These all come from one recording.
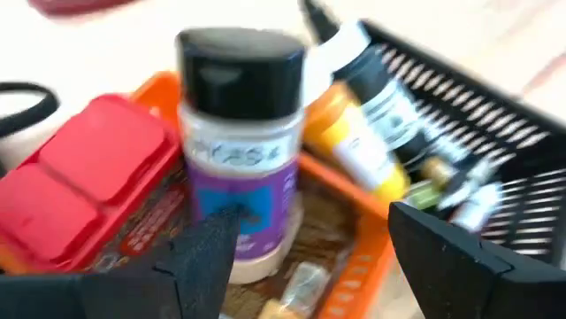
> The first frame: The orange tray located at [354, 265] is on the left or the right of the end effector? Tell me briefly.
Right, that's it.
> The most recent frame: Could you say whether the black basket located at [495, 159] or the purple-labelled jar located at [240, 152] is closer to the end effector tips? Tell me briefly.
The nearer one: the purple-labelled jar.
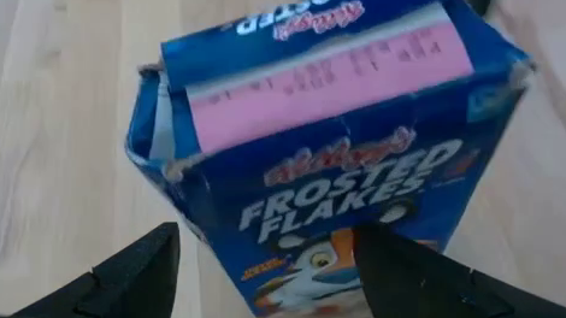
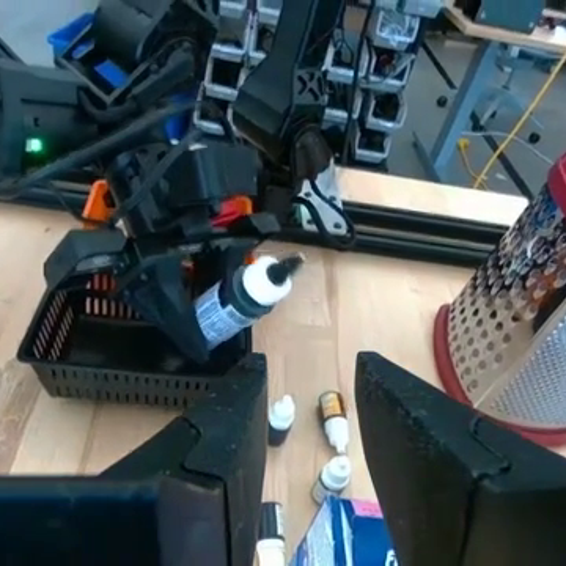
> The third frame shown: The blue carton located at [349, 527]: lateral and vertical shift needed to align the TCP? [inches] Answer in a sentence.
It needs 1.1 in right and 4.7 in down.
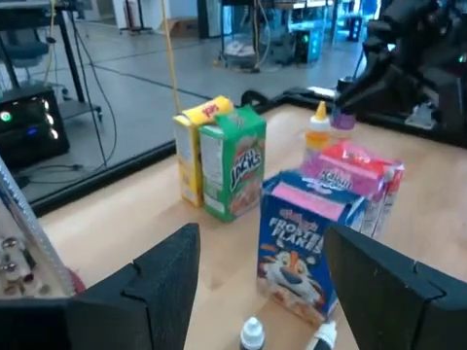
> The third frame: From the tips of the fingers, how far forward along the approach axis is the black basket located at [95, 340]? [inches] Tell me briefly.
Roughly 11.1 in.
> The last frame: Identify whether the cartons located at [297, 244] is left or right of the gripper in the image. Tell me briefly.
Right, no doubt.
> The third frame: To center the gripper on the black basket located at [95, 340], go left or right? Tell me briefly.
Easy: left.
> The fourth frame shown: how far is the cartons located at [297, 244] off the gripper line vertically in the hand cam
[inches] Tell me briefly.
About 3.1 in down.
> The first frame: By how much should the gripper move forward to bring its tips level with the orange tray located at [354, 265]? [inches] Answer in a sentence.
That'd be 0.3 in.
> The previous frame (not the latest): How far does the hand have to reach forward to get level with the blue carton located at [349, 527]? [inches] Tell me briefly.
Approx. 2.8 in.
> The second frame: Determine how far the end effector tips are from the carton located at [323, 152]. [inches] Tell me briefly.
1.8 in, roughly.
